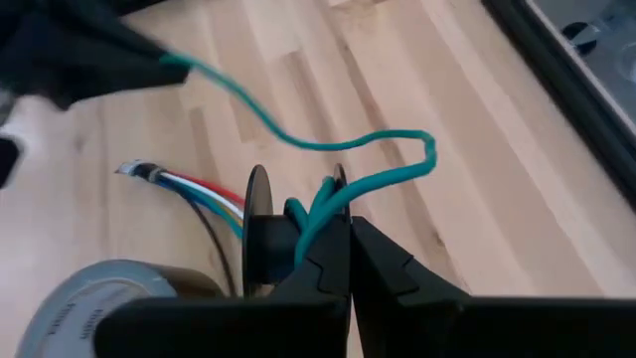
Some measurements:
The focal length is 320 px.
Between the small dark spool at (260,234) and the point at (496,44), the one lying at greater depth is the point at (496,44).
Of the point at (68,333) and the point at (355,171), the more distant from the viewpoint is the point at (355,171).
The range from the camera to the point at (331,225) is 95 mm.
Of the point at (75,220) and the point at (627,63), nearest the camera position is the point at (75,220).
